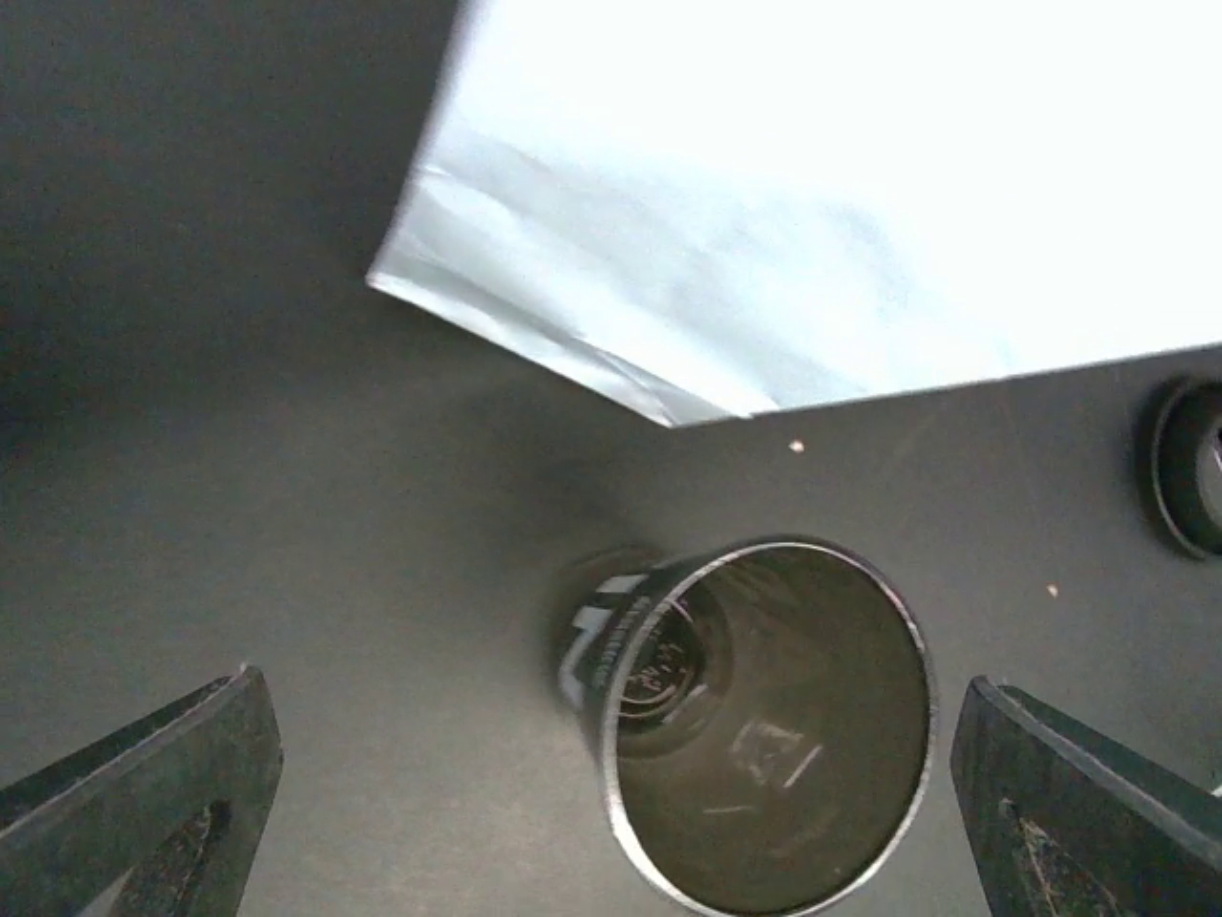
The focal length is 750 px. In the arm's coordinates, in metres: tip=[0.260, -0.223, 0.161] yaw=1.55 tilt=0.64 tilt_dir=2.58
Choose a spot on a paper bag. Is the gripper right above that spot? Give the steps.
Paper bag: at (802, 191)
Going straight down, the gripper lands at: (448, 607)
Error right in the picture ≈ 0.033 m
Error up in the picture ≈ 0.078 m
Picture right, in the arm's axes = (cos(yaw), sin(yaw)) = (cos(1.55), sin(1.55)) = (0.021, 1.000)
Picture up, in the arm's axes = (-sin(yaw), cos(yaw)) = (-1.000, 0.021)
Move = error right * picture right + error up * picture up = 0.033 * (0.021, 1.000) + 0.078 * (-1.000, 0.021) = (-0.077, 0.035) m
Target = tip + move = (0.260, -0.223) + (-0.077, 0.035) = (0.183, -0.188) m
Length of the move = sqrt((-0.077)^2 + 0.035^2) = 0.085 m
Lined up (within 0.02 m)? 0.085 >= 0.02, so no
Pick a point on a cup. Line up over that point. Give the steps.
Cup: at (764, 717)
Going straight down, the gripper lands at: (448, 607)
Error right in the picture ≈ 0.094 m
Error up in the picture ≈ -0.034 m
Picture right, in the arm's axes = (cos(yaw), sin(yaw)) = (cos(1.55), sin(1.55)) = (0.021, 1.000)
Picture up, in the arm's axes = (-sin(yaw), cos(yaw)) = (-1.000, 0.021)
Move = error right * picture right + error up * picture up = 0.094 * (0.021, 1.000) + (-0.034) * (-1.000, 0.021) = (0.036, 0.093) m
Target = tip + move = (0.260, -0.223) + (0.036, 0.093) = (0.296, -0.130) m
Length of the move = sqrt(0.036^2 + 0.093^2) = 0.100 m
Already lined up (within 0.02 m)? 0.100 >= 0.02, so no
